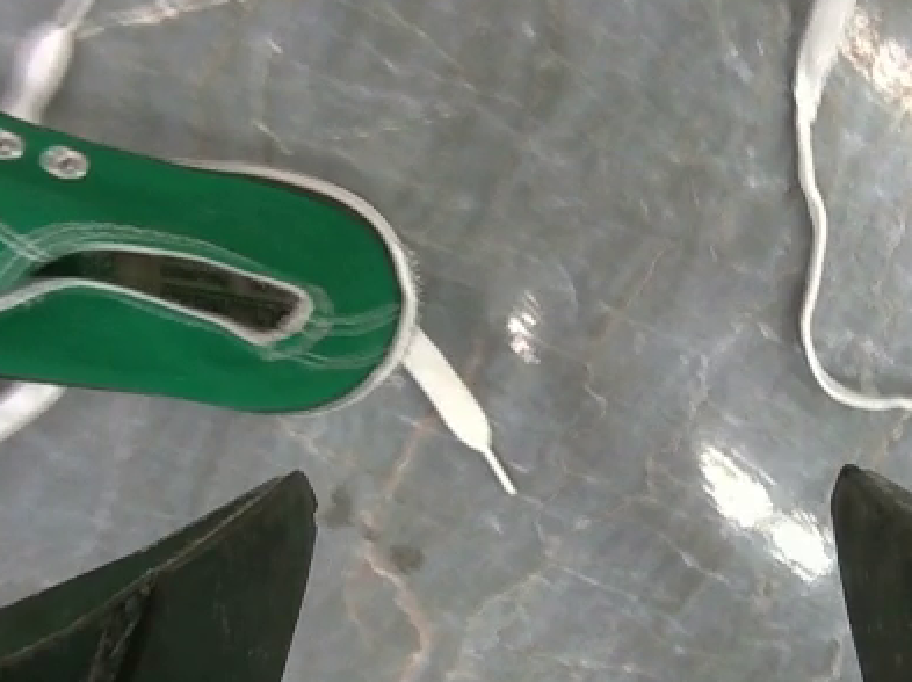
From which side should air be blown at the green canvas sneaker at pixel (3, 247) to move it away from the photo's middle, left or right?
Right.

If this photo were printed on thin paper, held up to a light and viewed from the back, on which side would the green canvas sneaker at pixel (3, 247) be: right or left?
Right.

